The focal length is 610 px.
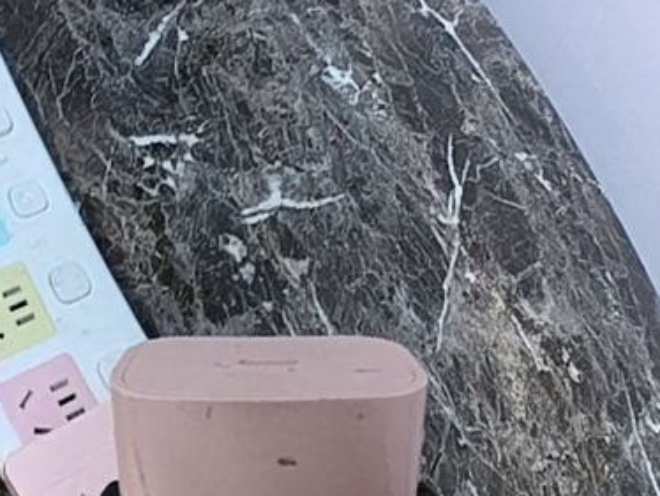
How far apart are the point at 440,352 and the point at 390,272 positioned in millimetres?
55

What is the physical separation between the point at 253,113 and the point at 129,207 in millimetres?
104

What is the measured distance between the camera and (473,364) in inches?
14.06

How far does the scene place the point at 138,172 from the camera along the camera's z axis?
298 millimetres

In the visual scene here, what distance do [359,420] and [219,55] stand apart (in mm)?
326

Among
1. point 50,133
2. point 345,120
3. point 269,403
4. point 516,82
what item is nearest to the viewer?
point 269,403

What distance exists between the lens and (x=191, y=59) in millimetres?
347

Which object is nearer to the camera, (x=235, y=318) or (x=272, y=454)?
(x=272, y=454)

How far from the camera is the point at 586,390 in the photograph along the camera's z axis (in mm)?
401

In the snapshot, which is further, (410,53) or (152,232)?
(410,53)

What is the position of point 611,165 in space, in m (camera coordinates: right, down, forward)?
(0.270, -0.075, 0.533)

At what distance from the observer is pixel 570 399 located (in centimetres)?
38.8

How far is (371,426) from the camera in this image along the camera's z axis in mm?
73

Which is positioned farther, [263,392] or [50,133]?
[50,133]

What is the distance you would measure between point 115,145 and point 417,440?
264mm

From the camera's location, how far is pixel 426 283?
0.365 m

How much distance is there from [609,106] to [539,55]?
0.294ft

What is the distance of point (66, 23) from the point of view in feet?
1.026

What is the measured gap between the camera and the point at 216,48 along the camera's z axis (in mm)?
360

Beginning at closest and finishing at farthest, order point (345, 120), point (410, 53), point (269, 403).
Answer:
point (269, 403) → point (345, 120) → point (410, 53)

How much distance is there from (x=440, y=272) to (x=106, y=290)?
0.212 m

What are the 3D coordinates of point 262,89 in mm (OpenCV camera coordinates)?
(-42, -98, 365)

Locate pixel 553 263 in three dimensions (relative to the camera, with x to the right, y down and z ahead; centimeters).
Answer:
(16.9, 1.3, 43.7)
